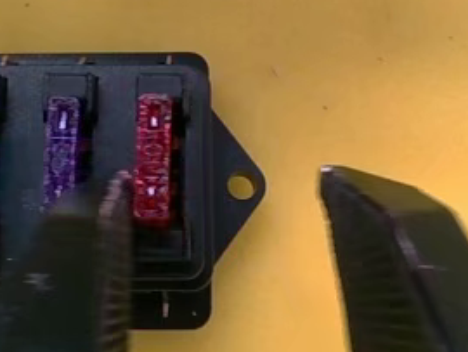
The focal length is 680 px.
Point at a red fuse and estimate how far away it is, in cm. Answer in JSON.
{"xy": [155, 195], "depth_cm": 10.8}
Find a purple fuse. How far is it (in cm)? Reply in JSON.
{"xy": [66, 146], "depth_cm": 11.0}
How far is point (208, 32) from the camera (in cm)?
14.5
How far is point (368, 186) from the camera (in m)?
0.091
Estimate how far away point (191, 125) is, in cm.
11.4
